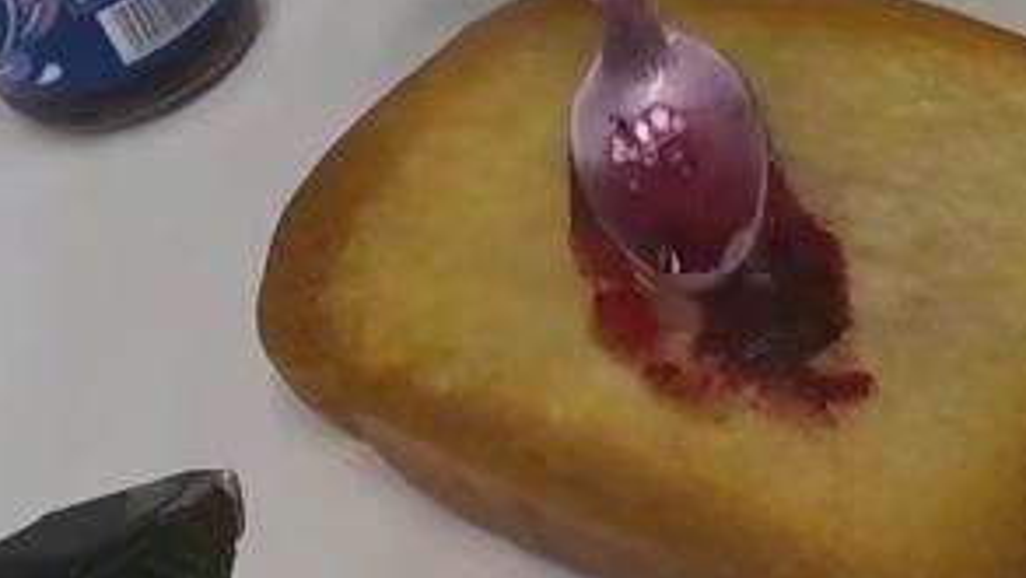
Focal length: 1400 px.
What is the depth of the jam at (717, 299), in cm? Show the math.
Actual span ~ 3.5 cm
Edge pixels: (595, 310), (849, 288)
Span in the image = sqrt((849 - 595)**2 + (310 - 288)**2) = 255 px
Distance = focal length * actual span / span in the image = 1400 * 3.5 / 255 = 19.2 cm
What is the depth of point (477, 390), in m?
0.189
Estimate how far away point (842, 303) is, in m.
0.183
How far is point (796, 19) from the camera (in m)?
0.223
